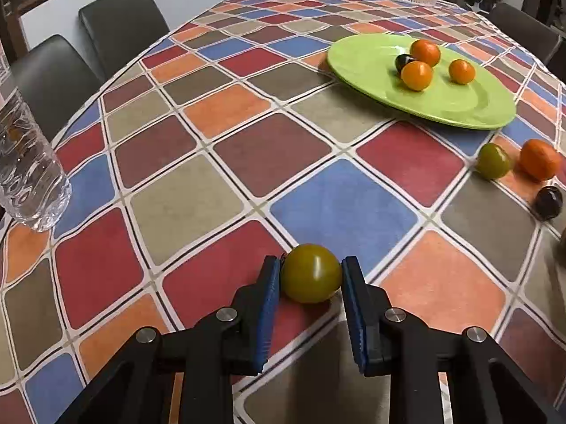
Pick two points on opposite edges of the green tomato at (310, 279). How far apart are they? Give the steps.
True size ≈ 2.7 cm
Edge pixels: (310, 243), (310, 304)
Apparent size = 304 - 243 = 61 px
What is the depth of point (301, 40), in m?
0.350
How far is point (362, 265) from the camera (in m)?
0.140
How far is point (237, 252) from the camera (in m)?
0.143
